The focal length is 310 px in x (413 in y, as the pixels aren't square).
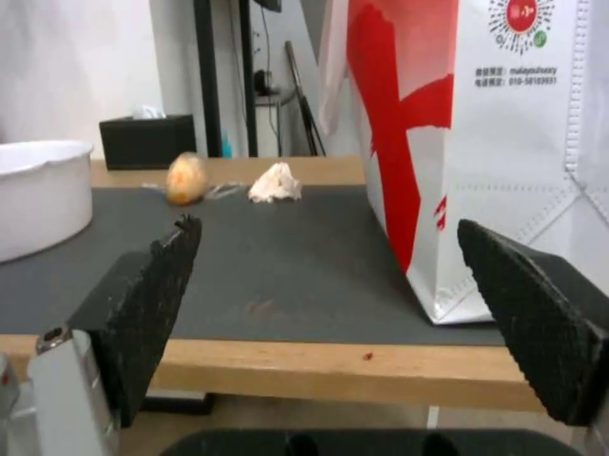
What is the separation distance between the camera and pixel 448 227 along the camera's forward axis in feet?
0.879

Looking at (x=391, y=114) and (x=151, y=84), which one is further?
(x=151, y=84)

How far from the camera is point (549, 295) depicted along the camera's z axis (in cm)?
8.0

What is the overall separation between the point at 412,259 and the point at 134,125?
756 mm

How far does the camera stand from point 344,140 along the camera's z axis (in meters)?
3.088

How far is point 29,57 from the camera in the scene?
0.889 m

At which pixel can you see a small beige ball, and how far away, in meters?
(185,177), 0.555 meters

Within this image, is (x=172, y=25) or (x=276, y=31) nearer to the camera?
(x=172, y=25)

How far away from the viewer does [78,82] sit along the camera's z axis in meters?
0.894

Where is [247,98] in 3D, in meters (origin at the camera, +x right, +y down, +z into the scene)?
(-0.286, -0.477, 1.528)

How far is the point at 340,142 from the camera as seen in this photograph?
3068mm

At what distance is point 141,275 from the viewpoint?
85 millimetres

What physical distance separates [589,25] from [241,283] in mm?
348

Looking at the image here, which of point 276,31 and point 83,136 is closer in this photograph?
point 83,136

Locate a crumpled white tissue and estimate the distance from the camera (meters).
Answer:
(275, 183), 0.592 meters

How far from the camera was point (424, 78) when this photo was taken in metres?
0.258

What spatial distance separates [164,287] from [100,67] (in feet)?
3.335

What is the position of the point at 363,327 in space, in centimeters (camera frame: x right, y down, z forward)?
(5.6, 7.2, 29.6)

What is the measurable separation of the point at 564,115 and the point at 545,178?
38 millimetres
